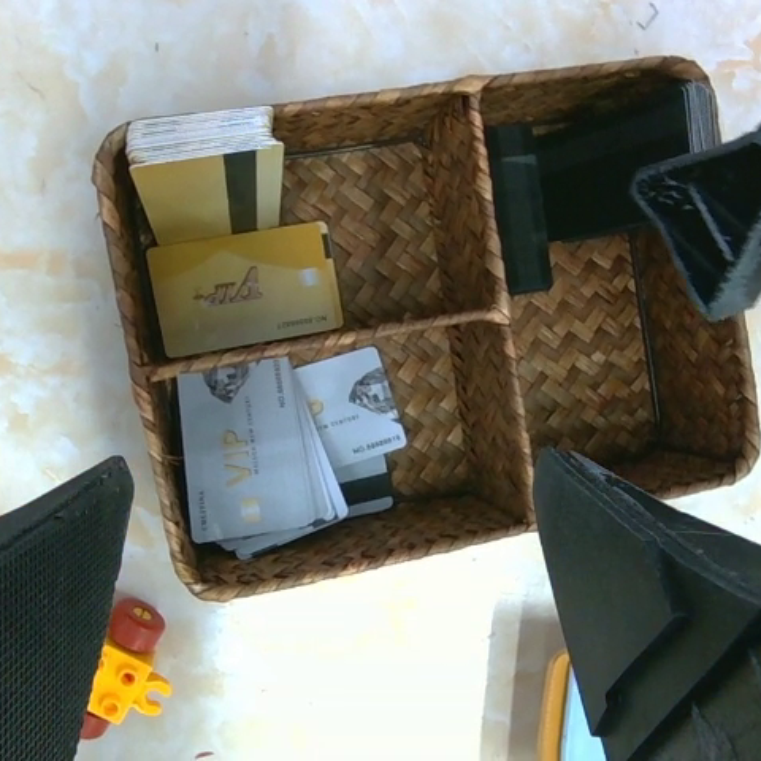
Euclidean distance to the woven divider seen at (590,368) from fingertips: 26 centimetres.
